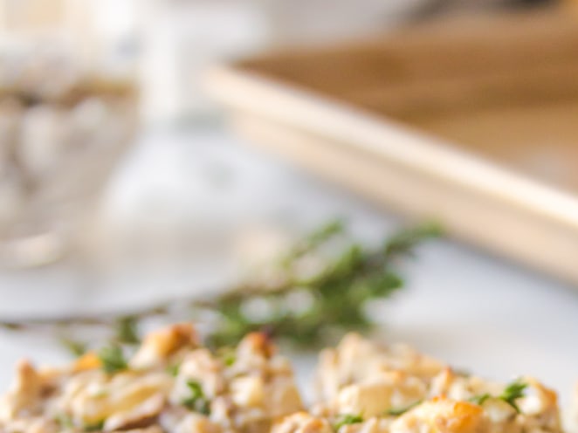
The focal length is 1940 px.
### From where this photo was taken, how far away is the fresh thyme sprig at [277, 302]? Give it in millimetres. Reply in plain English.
From the look of it, the fresh thyme sprig at [277, 302] is 375 millimeters from the camera.

